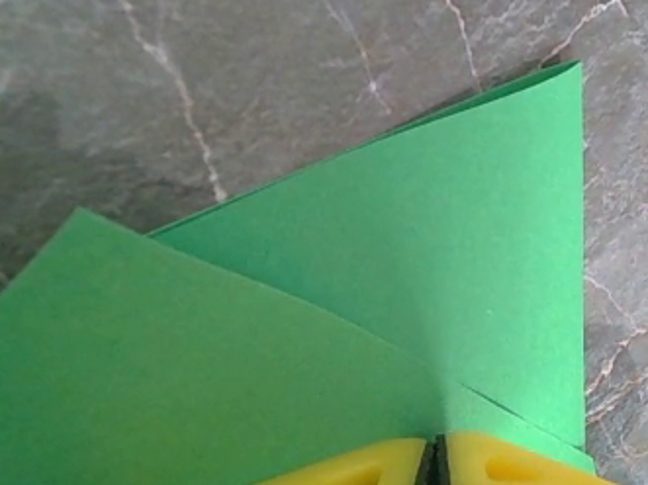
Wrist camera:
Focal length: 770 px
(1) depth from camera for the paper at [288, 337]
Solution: ~75 millimetres
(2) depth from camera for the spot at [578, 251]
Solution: ~96 millimetres
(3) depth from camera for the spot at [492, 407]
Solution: ~97 millimetres
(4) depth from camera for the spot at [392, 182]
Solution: ~76 millimetres
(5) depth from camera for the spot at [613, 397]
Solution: ~115 millimetres
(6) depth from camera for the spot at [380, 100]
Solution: ~71 millimetres
